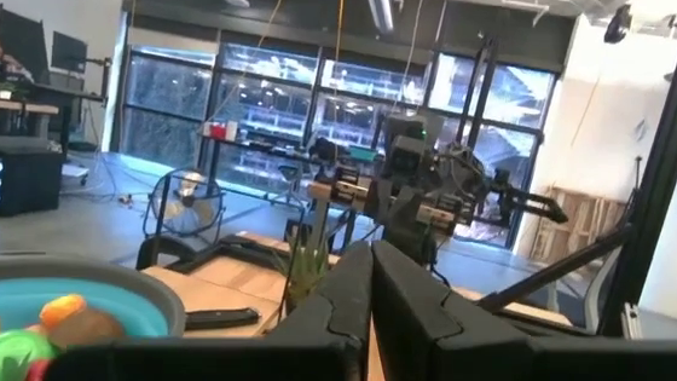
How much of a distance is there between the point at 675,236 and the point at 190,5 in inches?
220.09

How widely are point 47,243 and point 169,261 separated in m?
2.52

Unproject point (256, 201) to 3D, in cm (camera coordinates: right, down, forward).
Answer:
(-90.9, 12.1, 436.6)

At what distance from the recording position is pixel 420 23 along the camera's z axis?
427.6cm

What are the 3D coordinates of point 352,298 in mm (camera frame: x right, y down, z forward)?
(2, 19, 70)

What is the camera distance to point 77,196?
3.65m

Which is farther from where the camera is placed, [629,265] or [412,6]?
[412,6]

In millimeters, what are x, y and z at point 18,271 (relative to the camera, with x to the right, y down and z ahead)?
(-261, 66, 317)

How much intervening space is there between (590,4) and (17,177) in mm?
5196

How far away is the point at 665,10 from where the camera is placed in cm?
360.0

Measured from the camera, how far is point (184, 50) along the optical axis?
4792mm

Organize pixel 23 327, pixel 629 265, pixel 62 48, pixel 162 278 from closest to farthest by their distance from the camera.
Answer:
pixel 23 327
pixel 162 278
pixel 629 265
pixel 62 48

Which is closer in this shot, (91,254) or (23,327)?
(23,327)

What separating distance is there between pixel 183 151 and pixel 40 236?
2.35 meters

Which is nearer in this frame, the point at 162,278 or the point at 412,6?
the point at 162,278

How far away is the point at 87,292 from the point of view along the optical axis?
332 millimetres

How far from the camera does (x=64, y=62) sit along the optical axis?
3.60 m

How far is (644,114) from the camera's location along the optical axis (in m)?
3.75

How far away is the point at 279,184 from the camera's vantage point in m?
4.43

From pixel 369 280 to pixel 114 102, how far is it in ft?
18.77

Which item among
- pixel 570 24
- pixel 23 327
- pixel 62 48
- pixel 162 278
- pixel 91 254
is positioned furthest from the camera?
pixel 570 24

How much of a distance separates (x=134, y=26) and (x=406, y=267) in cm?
583.3

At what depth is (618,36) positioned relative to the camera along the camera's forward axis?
12.256 feet
